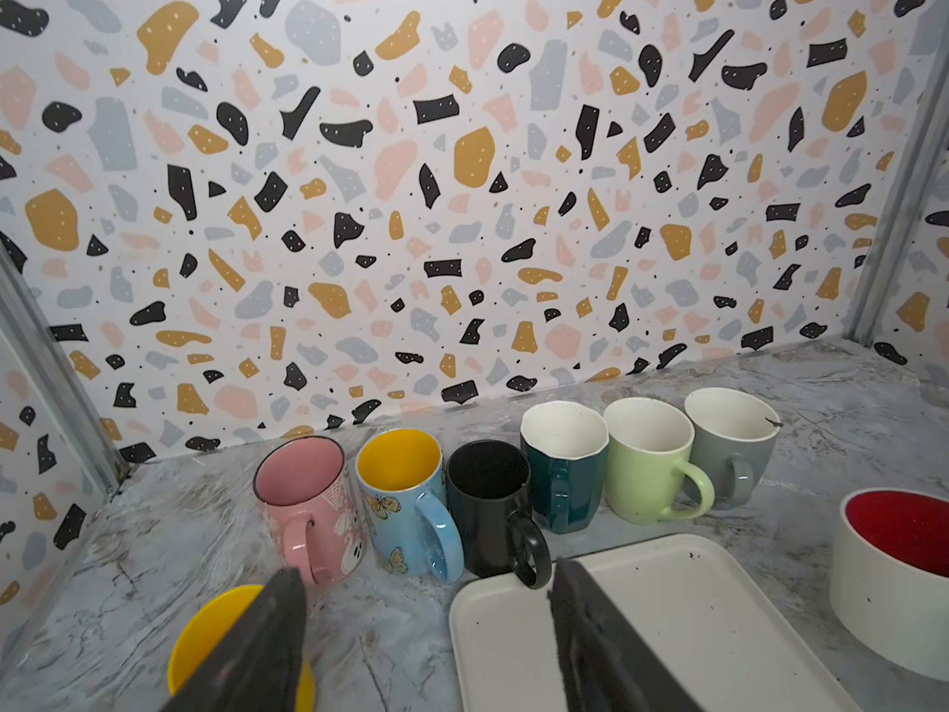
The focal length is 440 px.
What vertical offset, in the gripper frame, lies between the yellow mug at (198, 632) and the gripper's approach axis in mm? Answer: 236 down
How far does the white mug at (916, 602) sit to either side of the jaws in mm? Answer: 300 right
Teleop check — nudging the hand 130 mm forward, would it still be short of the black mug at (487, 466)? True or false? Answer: true
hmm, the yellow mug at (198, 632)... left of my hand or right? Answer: left
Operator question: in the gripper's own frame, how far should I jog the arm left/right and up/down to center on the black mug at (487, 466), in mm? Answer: 64 right and 223 down
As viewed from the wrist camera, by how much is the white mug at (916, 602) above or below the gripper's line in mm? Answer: 164 down
